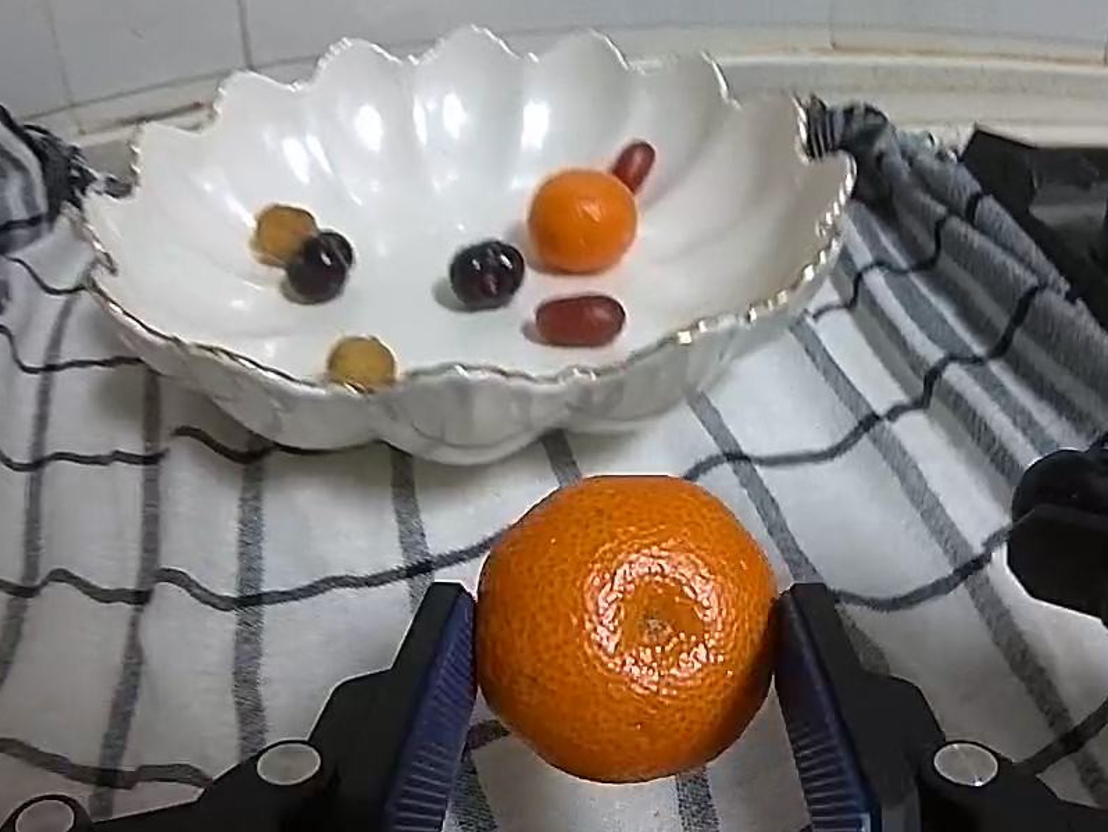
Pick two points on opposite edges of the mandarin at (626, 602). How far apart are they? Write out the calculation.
True size ~ 4.4 cm
Edges: (622, 784), (629, 476)
Apparent size = sqrt((629 - 622)**2 + (784 - 476)**2) = 308 px
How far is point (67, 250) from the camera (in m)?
0.355
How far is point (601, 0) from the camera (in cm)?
43.2
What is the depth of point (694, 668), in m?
0.109
